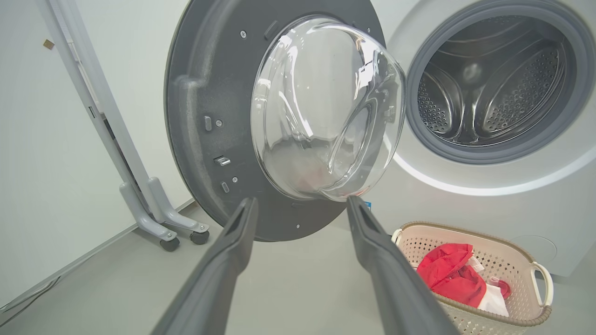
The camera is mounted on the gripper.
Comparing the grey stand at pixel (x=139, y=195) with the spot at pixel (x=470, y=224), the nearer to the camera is the spot at pixel (x=470, y=224).
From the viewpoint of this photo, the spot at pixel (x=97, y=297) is 54.4 cm away.
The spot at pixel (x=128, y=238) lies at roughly 71.5 cm from the camera.
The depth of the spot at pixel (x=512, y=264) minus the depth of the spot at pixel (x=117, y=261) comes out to -22.1 cm.
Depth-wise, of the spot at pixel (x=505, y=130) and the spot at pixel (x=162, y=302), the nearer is the spot at pixel (x=505, y=130).
